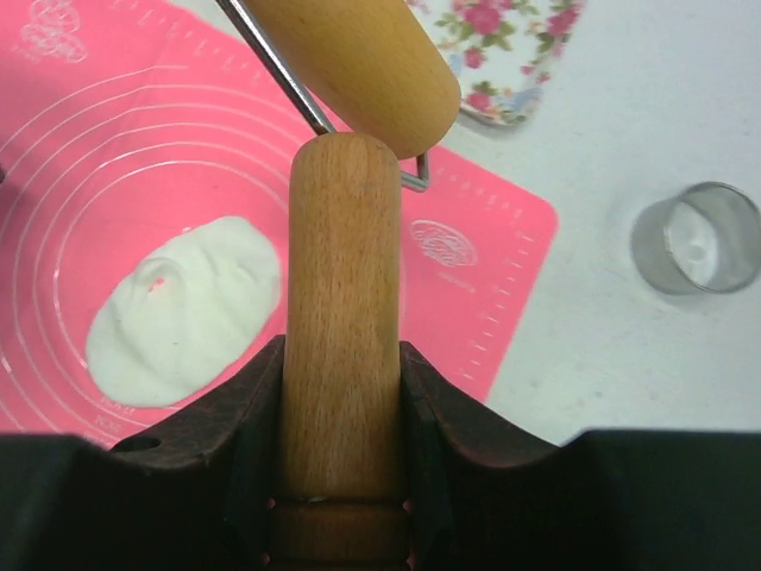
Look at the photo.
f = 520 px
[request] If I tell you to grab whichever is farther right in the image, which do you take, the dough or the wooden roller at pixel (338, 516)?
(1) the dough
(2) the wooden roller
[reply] 2
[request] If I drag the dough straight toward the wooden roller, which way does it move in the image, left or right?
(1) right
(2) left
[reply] 1
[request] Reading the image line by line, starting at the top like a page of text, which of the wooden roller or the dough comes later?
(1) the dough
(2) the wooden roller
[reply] 2
